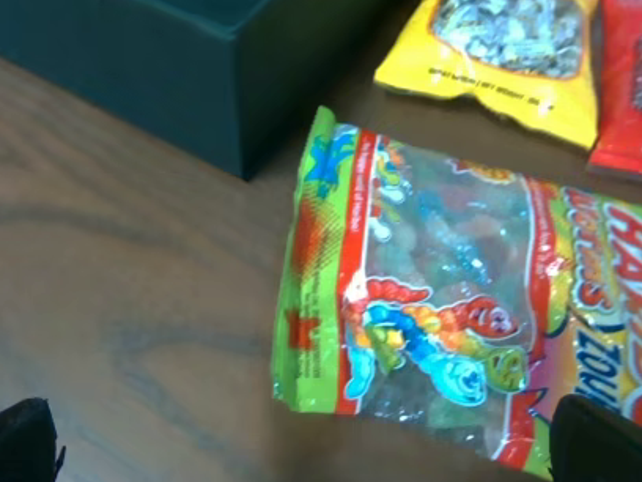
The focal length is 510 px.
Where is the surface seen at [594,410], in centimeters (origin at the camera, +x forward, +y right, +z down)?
(8.7, 4.6, 2.8)

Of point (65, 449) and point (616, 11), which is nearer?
point (65, 449)

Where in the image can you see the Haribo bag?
(504, 325)

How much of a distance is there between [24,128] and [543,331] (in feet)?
0.816

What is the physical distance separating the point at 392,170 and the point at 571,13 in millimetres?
160

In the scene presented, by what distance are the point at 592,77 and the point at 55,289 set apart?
291 millimetres

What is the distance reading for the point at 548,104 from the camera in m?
0.253

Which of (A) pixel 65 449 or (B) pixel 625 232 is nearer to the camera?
(A) pixel 65 449

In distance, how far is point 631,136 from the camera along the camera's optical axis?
0.805ft

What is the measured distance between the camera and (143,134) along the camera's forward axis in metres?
0.248

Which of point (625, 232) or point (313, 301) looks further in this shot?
point (625, 232)

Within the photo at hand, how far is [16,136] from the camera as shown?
0.791 ft

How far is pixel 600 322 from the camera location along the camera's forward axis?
0.190 meters

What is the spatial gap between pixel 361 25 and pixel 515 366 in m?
0.193

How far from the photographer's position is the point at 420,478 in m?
0.177

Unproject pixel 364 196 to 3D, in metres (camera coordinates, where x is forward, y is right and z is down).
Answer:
(0.208, 0.017, -0.018)

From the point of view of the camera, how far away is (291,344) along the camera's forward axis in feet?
0.569

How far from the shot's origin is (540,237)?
20.3 cm
